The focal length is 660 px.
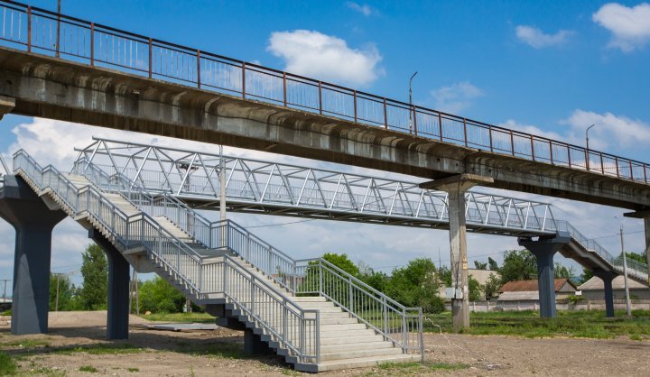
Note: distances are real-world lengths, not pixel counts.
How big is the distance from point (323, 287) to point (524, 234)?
39869 millimetres

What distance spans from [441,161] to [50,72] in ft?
57.9

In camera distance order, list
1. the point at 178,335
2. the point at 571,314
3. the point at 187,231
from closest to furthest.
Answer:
the point at 187,231, the point at 178,335, the point at 571,314

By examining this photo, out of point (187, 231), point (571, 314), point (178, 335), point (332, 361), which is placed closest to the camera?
point (332, 361)

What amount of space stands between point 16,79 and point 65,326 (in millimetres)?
24445

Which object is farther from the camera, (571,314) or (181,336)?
(571,314)

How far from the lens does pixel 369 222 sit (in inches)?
1887

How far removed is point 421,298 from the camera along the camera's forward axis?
7362 cm

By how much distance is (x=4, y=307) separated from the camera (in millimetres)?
68938

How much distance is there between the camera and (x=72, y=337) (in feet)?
86.8

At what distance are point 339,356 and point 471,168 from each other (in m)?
17.7

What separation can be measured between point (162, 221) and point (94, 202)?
2589 millimetres

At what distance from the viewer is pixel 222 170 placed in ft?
111

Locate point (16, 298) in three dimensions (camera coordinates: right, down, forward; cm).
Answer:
(-1325, 471, 2852)

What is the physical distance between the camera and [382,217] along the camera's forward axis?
47.6 metres

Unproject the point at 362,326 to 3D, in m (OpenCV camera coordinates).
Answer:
(1.00, 3.66, 17.66)

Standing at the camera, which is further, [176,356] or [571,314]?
[571,314]

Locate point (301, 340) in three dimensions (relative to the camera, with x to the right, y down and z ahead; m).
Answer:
(-0.52, 3.46, 15.09)

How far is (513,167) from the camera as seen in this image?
107 ft

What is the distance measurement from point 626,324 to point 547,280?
21601mm

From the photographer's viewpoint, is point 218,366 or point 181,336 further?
point 181,336

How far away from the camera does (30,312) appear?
1127 inches

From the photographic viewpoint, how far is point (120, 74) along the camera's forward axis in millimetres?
18375
